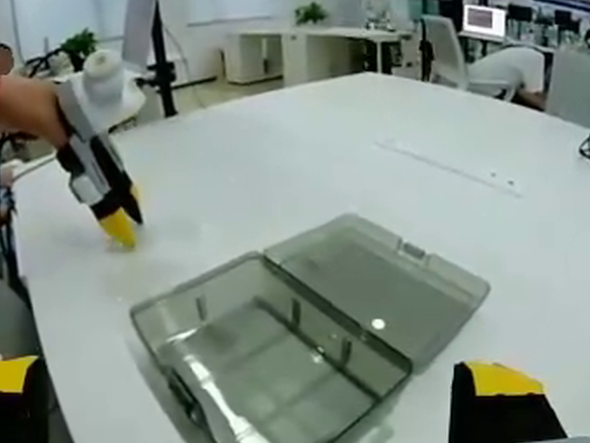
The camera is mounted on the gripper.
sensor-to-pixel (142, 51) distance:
0.821 m
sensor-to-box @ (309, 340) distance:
0.269 m
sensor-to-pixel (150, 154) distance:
0.627 m
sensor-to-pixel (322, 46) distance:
3.731 m
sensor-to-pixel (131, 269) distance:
0.347 m
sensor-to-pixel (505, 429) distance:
0.073 m
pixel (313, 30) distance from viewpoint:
3.614 m
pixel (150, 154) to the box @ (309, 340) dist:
0.497 m
